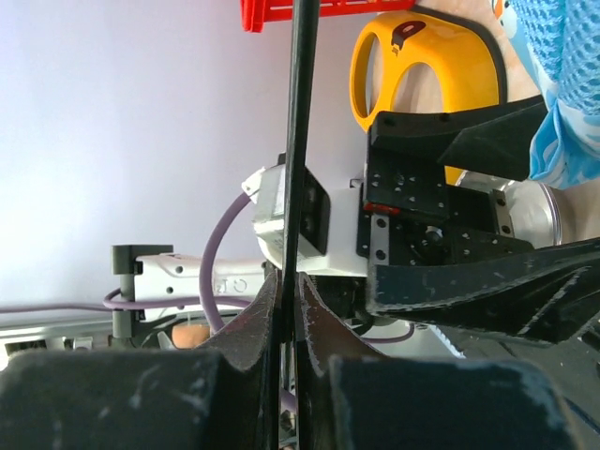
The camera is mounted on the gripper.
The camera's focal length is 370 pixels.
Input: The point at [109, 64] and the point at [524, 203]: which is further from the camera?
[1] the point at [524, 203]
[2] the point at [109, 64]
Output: 2
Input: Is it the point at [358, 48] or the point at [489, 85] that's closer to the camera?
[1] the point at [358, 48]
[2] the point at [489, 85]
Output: 2
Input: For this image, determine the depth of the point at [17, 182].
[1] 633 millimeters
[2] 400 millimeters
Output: 1
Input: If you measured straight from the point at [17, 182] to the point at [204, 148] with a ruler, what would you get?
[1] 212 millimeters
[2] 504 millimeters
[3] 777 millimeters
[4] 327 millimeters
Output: 4
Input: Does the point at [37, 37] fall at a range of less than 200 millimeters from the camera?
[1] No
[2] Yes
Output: 1
